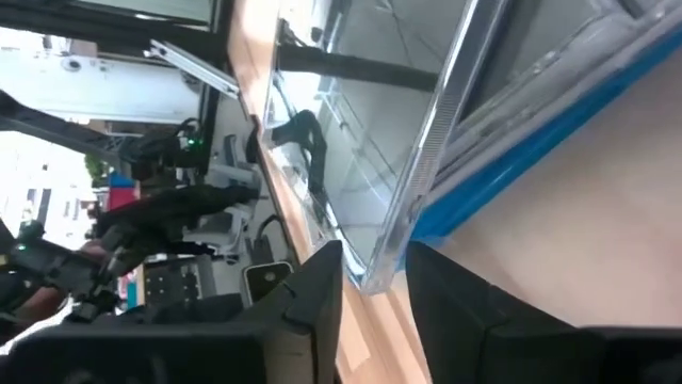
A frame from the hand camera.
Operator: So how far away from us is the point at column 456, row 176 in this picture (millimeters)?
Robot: Roughly 105 mm.
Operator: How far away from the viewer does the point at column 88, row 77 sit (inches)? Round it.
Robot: It's 137 in away.
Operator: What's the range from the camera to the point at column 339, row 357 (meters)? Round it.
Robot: Depth: 0.27 m.
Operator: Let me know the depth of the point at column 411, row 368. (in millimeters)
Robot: That's 197 mm.
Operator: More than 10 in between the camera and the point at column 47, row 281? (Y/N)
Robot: Y.
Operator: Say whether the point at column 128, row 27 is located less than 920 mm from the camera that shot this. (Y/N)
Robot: Y.
